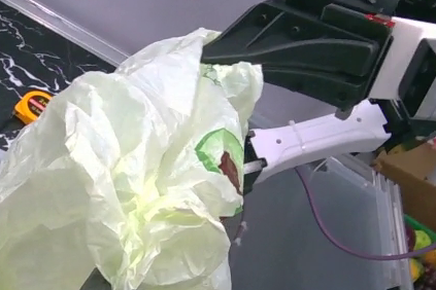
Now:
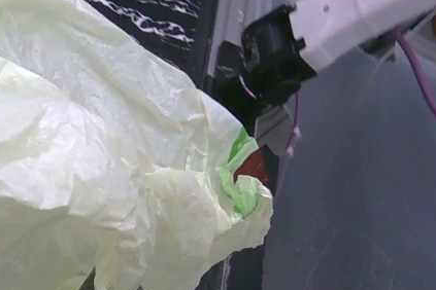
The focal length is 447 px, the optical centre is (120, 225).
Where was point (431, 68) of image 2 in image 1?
[356, 179]
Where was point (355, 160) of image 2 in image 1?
[293, 253]
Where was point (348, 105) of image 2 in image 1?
[288, 205]
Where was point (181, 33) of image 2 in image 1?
hidden
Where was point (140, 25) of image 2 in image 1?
hidden
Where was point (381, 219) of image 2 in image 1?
out of view
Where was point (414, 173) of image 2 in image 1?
[343, 267]
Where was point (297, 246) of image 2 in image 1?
out of view
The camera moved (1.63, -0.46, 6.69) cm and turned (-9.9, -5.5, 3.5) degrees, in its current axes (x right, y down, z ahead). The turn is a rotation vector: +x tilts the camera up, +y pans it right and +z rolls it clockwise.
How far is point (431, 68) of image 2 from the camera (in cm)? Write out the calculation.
Same point in image 1: (356, 179)
Lens distortion: too large to triangulate
Estimated depth ≈ 82.9 cm
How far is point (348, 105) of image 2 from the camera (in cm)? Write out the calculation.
Same point in image 1: (288, 205)
Lens distortion: small
Corrected for the turn = (288, 205) rotated by (9.9, 5.5, -3.5) degrees = (340, 111)
Shift in x = 340 - 348 = -8 px, too small to triangulate
Estimated depth ≈ 71.1 cm
